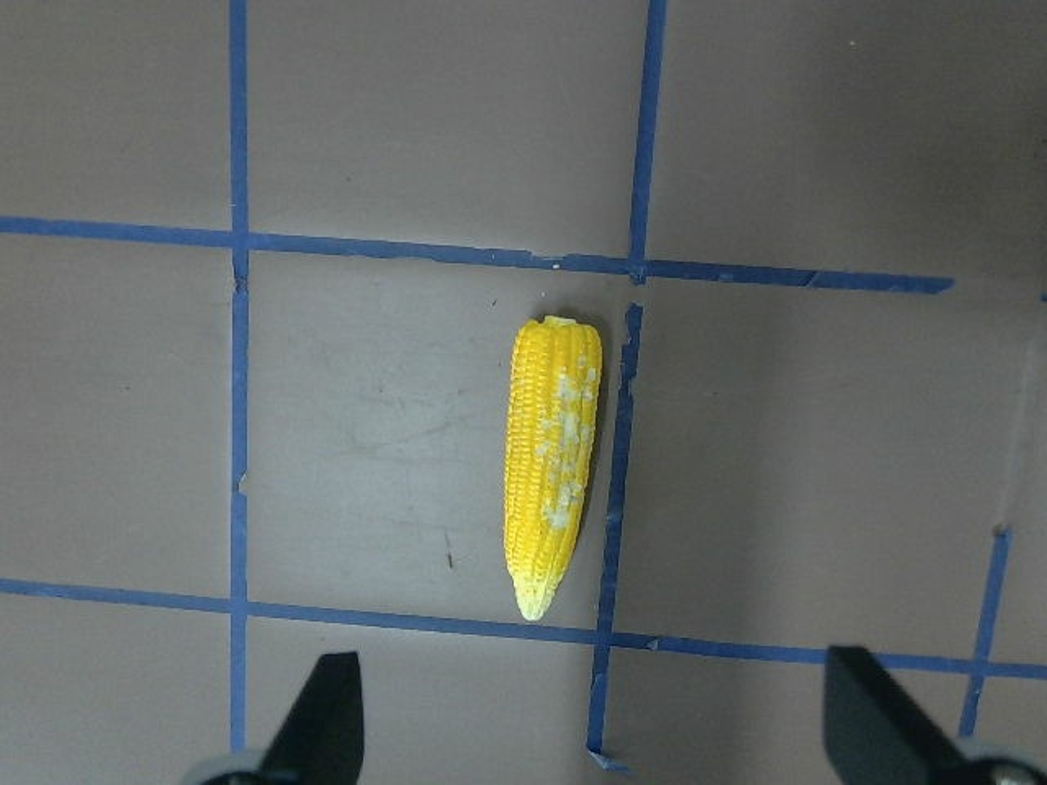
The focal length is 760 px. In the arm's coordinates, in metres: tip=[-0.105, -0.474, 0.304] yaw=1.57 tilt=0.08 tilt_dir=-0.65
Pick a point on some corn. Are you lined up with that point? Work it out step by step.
Corn: at (553, 380)
Spot straight below the gripper: (573, 416)
Error right in the picture: about -0.011 m
Error up in the picture: about 0.021 m
Picture right, in the arm's axes = (cos(yaw), sin(yaw)) = (cos(1.57), sin(1.57)) = (0.001, 1.000)
Picture up, in the arm's axes = (-sin(yaw), cos(yaw)) = (-1.000, 0.001)
Move = error right * picture right + error up * picture up = -0.011 * (0.001, 1.000) + 0.021 * (-1.000, 0.001) = (-0.021, -0.011) m
Goal = tip + move = (-0.105, -0.474) + (-0.021, -0.011) = (-0.126, -0.485) m
Distance to move = sqrt((-0.021)^2 + (-0.011)^2) = 0.024 m
Lined up (within 0.02 m)? 0.024 >= 0.02, so no
